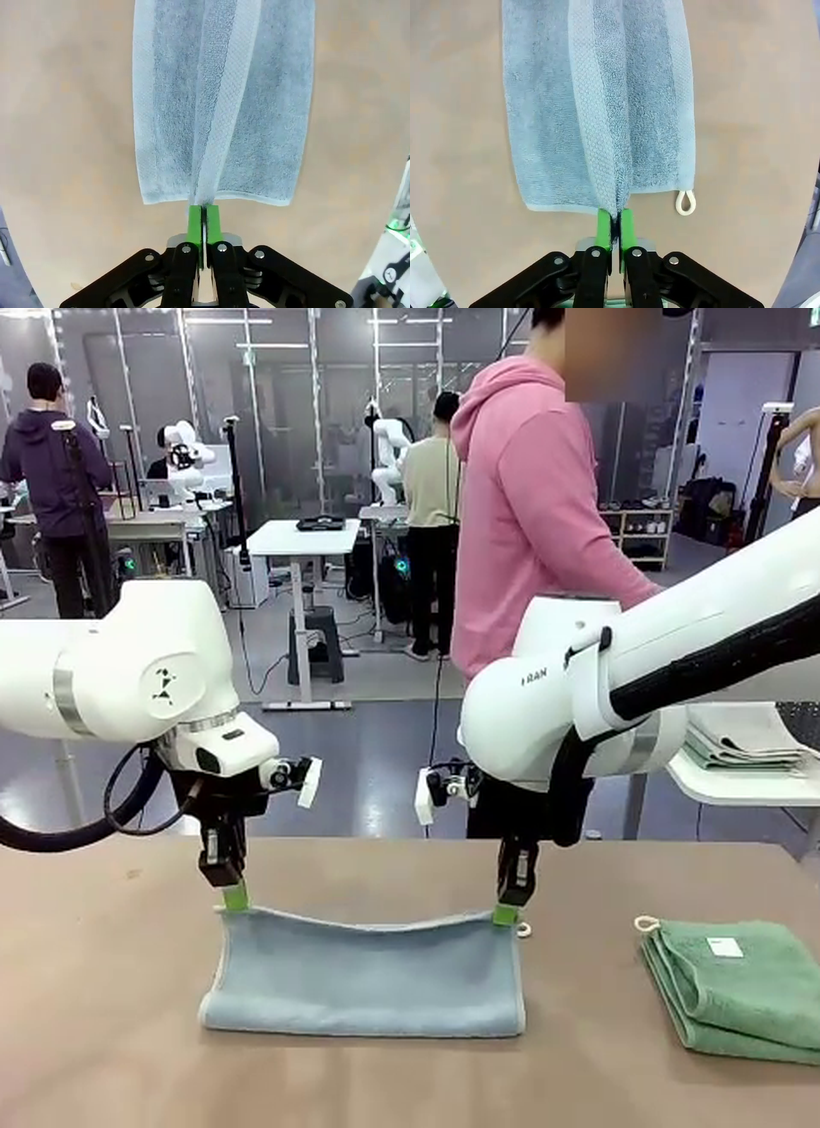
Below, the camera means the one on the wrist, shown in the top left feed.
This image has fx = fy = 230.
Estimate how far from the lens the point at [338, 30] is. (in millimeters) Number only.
201
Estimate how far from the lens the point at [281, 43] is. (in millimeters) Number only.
204
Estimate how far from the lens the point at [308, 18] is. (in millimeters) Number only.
196
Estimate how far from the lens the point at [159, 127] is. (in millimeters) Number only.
221
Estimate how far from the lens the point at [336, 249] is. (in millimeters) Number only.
295
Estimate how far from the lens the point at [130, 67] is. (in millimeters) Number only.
202
